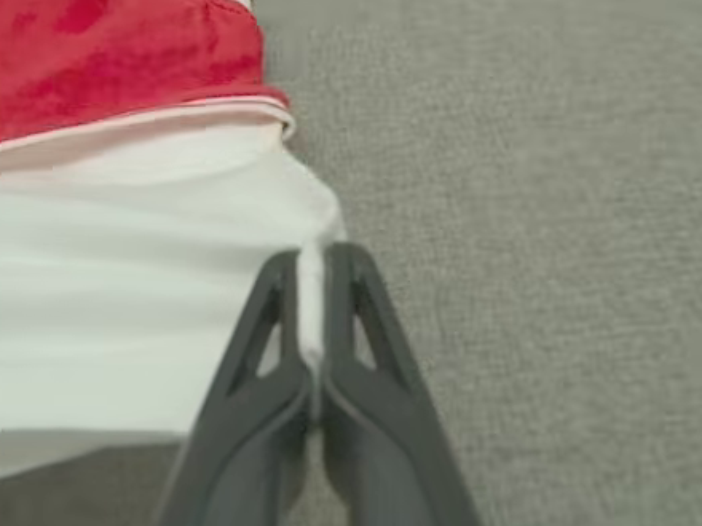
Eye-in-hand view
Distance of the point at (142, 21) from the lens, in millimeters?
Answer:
roughly 224 millimeters
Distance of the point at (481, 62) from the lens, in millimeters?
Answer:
roughly 239 millimeters
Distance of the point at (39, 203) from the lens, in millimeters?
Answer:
roughly 161 millimeters
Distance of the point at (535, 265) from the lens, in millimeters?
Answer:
roughly 183 millimeters
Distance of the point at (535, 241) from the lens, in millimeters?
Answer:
roughly 188 millimeters
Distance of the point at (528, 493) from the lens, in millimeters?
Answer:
roughly 149 millimeters
